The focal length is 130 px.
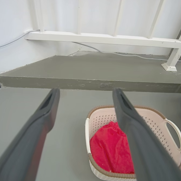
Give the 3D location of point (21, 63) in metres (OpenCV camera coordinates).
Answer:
(-0.393, -0.155, 0.713)

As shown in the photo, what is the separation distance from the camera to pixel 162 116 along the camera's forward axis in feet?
1.59

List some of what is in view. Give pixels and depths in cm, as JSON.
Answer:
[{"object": "laundry basket", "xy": [153, 119], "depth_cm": 51.3}, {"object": "white railing", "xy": [124, 40], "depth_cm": 70.3}]

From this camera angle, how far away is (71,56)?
865 mm

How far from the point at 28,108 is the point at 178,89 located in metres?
0.83

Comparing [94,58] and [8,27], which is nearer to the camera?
[8,27]

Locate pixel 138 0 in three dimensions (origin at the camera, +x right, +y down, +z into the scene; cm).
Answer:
(28.9, -54.6, 78.1)

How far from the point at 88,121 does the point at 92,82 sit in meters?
0.32

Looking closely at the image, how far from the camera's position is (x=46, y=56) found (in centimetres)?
81.9

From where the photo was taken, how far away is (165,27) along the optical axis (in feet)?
2.95

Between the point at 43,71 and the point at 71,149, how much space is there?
1.428 feet

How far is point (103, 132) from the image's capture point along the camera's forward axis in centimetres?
49.3

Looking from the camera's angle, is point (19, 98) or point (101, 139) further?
point (19, 98)

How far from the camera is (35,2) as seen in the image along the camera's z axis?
1.855ft

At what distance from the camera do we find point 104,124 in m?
0.55

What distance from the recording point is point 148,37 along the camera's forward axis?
717mm

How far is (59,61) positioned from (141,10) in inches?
23.93
